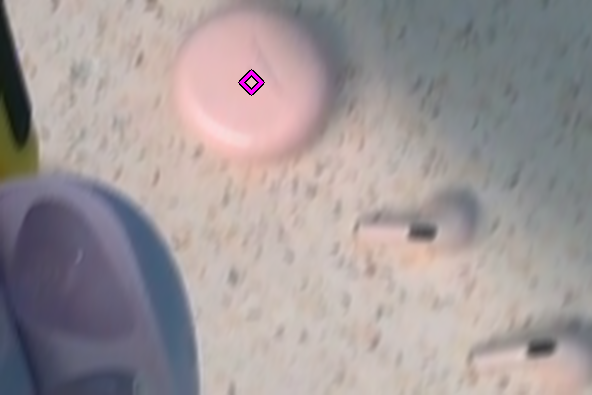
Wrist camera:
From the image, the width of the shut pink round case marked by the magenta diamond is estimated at 49 mm.
